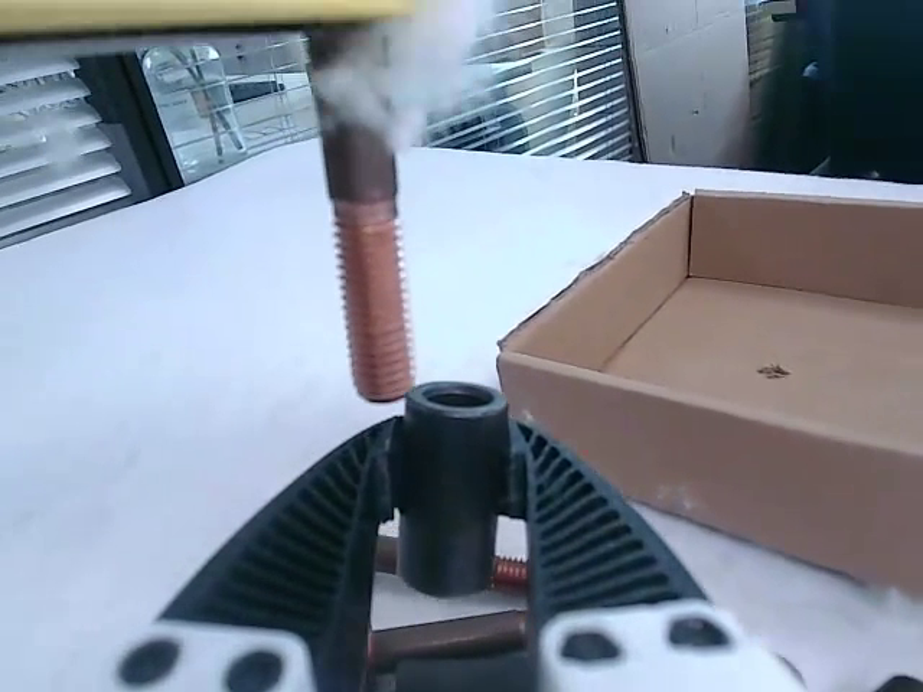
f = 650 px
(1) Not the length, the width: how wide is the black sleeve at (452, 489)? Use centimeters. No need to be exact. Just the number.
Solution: 2
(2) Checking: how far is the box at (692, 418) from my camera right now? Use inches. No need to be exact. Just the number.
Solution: 7
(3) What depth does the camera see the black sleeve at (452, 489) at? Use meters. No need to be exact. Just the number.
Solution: 0.11
